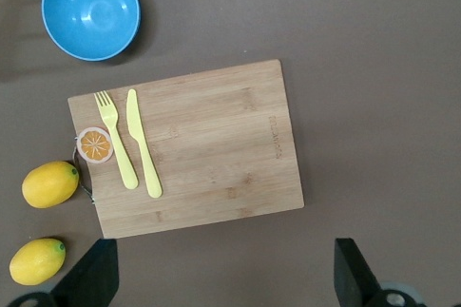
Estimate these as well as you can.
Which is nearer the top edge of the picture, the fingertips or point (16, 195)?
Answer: Point (16, 195) is nearer the top of the picture than the fingertips.
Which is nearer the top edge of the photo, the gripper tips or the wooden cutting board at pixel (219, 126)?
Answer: The wooden cutting board at pixel (219, 126) is closer to the top edge than the gripper tips.
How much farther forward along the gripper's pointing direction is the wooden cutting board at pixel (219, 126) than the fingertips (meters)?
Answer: 0.407 meters or so.
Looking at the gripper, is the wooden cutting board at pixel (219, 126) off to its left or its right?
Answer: The wooden cutting board at pixel (219, 126)? left.
